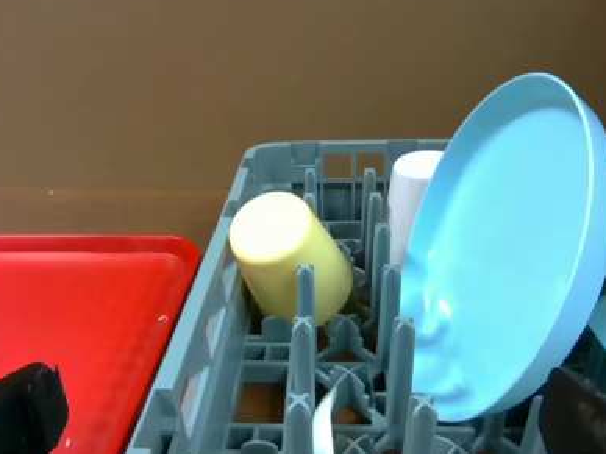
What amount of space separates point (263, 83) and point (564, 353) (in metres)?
0.469

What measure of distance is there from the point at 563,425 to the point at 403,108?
531mm

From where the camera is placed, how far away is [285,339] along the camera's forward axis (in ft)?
1.170

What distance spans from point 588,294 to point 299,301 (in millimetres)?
169

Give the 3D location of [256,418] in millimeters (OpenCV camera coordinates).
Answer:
(-29, 118, 318)

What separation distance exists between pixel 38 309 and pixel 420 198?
325mm

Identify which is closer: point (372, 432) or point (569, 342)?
point (569, 342)

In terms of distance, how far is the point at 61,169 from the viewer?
0.660m

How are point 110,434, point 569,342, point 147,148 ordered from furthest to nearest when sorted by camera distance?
point 147,148
point 110,434
point 569,342

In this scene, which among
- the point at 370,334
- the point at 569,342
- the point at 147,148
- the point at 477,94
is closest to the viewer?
the point at 569,342

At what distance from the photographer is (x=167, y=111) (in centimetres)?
61.0

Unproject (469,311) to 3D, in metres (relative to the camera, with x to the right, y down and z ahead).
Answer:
(0.101, 0.051, 0.311)

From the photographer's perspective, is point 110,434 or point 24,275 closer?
point 110,434

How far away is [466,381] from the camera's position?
0.921 feet

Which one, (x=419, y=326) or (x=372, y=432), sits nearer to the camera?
(x=372, y=432)

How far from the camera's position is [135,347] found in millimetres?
380

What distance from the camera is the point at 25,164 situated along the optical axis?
661 mm

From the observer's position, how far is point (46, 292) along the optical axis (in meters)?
0.447

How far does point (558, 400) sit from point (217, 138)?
569 millimetres

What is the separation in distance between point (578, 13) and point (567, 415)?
56.8 cm

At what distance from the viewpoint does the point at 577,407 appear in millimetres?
84

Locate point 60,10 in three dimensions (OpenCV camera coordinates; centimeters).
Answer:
(-27.9, -24.9, 56.4)

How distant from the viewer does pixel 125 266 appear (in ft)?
1.581
